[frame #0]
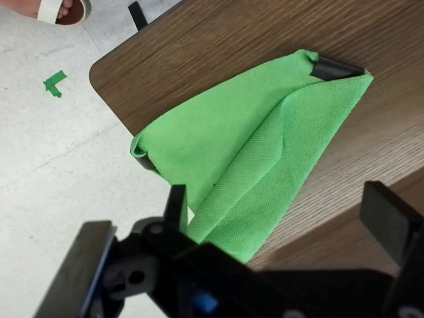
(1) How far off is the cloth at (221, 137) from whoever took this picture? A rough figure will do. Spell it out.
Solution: Thirty-three centimetres.
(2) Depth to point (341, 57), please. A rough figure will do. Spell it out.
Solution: Thirty centimetres.
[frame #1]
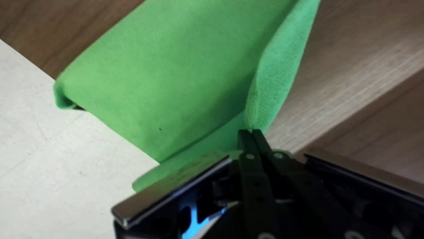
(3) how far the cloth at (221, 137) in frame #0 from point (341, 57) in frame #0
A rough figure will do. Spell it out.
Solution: Fourteen centimetres.
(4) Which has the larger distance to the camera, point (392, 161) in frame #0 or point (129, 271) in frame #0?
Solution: Point (392, 161) in frame #0.
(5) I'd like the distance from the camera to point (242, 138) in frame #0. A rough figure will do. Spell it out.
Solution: Thirty-three centimetres.
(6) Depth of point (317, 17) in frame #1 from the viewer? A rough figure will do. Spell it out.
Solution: Twenty centimetres.
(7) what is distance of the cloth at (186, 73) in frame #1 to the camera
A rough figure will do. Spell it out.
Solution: Twenty-one centimetres.
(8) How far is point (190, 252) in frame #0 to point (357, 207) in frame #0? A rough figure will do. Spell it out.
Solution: Thirty-four centimetres.
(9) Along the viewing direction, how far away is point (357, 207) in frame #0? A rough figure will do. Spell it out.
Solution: Thirty-eight centimetres.
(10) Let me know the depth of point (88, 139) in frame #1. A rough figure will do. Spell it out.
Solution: One hundred nine centimetres.
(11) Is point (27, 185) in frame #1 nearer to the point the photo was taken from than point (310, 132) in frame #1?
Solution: No.
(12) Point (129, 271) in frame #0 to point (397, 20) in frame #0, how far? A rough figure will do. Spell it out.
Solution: Thirty-two centimetres.
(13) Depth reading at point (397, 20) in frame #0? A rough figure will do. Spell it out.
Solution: Twenty-nine centimetres.
